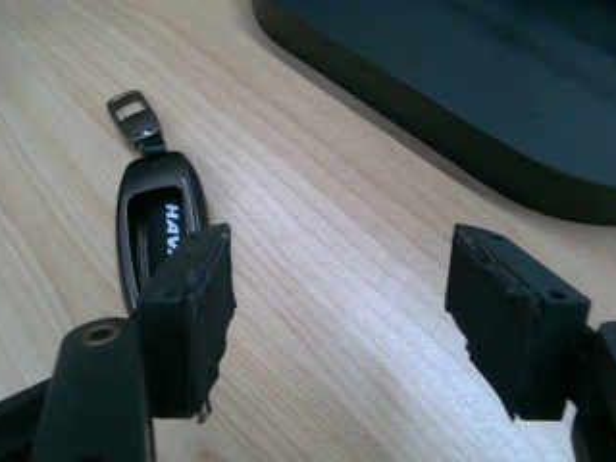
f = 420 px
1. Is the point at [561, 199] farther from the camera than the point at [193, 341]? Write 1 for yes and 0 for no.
1
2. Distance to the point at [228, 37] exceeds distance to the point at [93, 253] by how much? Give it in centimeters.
Approx. 6.2 centimetres
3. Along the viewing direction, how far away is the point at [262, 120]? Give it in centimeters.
Approx. 22.6 centimetres
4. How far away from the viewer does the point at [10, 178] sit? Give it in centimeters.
Approx. 22.1 centimetres
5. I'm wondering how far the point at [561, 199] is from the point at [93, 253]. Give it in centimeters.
Approx. 21.1 centimetres
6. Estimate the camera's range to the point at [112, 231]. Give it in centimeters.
Approx. 20.1 centimetres
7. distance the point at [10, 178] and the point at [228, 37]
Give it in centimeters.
Approx. 14.8 centimetres
